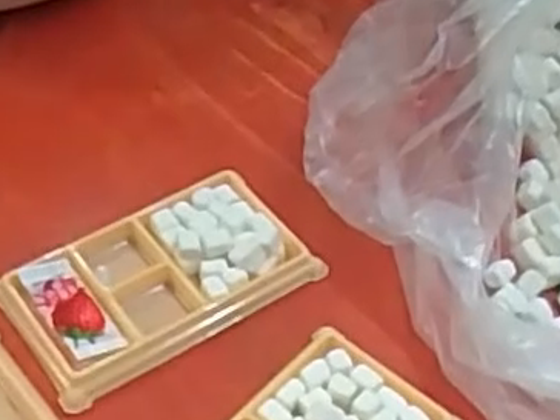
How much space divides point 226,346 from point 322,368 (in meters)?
0.05

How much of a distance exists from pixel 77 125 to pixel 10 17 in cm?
9.3

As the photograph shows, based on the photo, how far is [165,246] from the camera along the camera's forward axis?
0.46 meters

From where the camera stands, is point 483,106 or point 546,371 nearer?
point 546,371

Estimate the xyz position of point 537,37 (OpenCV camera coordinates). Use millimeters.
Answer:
(126, -83, 482)

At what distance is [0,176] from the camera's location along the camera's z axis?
1.634ft

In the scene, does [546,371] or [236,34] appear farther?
[236,34]

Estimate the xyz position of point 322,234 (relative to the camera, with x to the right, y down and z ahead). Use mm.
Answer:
(21, 12, 479)

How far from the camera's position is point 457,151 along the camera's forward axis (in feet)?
1.46

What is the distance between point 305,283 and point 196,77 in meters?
0.15

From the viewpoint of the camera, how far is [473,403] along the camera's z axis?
41.1cm

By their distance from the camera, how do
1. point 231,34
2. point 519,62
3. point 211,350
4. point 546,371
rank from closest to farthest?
point 546,371
point 211,350
point 519,62
point 231,34

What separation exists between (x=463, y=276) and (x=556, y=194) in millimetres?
98

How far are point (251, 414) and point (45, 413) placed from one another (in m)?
0.09

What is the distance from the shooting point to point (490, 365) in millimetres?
402

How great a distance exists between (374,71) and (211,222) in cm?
10.7

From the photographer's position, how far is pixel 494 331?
39.8 cm

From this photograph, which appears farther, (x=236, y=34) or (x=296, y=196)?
(x=236, y=34)

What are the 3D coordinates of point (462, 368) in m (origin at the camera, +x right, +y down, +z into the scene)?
(0.078, 0.068, 0.409)

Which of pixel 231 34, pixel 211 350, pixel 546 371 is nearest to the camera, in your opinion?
pixel 546 371

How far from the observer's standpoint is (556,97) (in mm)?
484

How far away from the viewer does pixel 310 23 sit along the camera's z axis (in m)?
0.61

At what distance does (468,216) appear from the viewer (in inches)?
16.61
